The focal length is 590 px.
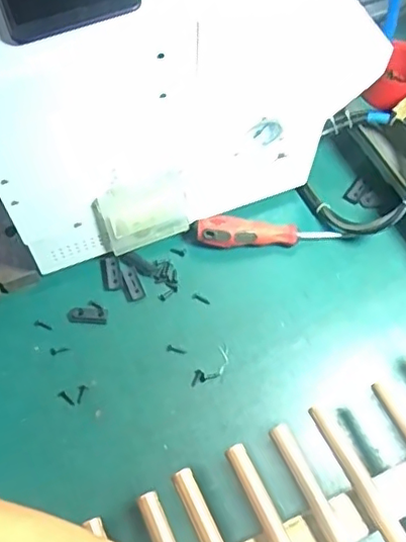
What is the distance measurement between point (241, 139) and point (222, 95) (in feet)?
0.218

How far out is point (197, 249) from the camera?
62.3cm

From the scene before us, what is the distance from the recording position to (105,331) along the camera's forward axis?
0.592 meters

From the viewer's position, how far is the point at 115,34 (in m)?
0.374

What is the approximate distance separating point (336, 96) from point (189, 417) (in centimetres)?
31.7

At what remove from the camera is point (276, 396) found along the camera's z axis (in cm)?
56.6

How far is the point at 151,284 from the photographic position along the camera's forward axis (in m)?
0.609

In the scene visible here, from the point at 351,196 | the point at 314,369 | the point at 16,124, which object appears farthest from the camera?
the point at 351,196

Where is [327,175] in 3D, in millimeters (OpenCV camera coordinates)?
(139, -108, 675)

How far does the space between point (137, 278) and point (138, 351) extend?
7.6 centimetres

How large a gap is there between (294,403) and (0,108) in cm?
36.6

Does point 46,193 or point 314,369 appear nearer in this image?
point 46,193

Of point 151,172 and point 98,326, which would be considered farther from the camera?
point 98,326

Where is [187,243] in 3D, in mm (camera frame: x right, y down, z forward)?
(-17, -29, 625)

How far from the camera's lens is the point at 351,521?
1.555 ft

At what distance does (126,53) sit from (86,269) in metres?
0.277

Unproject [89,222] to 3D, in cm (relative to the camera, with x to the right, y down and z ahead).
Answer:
(-10.6, -4.5, 54.3)

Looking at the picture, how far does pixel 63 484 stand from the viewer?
534 millimetres

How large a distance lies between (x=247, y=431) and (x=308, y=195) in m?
0.259

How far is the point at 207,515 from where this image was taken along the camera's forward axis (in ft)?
1.530

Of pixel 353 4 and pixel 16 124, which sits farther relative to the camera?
pixel 353 4

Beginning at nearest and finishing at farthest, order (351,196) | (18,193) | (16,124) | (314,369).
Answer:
(16,124), (18,193), (314,369), (351,196)

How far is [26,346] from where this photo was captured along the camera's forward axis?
582 millimetres
